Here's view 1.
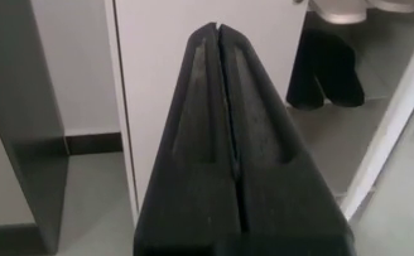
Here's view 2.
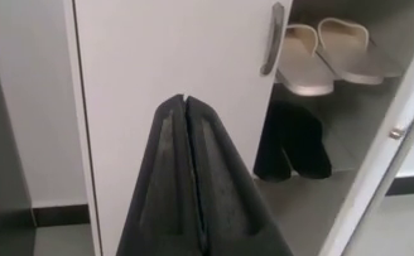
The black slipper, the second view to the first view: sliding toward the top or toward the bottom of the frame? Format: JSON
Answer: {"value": "toward the top"}
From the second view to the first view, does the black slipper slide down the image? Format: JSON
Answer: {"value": "no"}
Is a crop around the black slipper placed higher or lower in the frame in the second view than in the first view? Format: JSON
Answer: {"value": "lower"}
